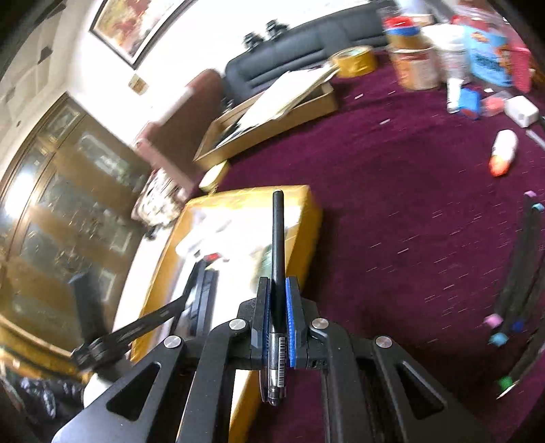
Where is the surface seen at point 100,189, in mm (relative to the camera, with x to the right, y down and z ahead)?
(-2422, -573, 2152)

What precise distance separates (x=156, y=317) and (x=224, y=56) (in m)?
1.923

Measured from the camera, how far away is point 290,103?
0.304m

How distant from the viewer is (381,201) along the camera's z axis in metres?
0.204

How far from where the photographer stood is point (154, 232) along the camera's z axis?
8.079ft

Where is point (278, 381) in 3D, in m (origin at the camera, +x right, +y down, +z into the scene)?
(0.002, 0.072, 0.082)

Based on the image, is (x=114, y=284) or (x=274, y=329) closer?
(x=274, y=329)

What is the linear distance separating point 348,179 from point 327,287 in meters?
0.133

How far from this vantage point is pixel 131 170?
2549mm

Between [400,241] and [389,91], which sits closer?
[400,241]

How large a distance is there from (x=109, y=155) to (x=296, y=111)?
10.572 ft

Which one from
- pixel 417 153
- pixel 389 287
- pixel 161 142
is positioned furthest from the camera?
pixel 161 142

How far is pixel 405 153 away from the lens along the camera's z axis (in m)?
0.211

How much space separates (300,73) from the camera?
1.302 feet

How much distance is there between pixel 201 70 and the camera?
1.425m

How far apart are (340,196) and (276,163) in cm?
14.1

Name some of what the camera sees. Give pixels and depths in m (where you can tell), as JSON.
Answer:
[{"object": "slim black pen", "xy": [278, 246], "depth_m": 0.128}, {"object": "orange-tipped white bottle", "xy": [503, 152]}, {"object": "open cardboard box", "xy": [273, 125], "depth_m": 0.340}]

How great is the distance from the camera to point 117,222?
94.14 inches
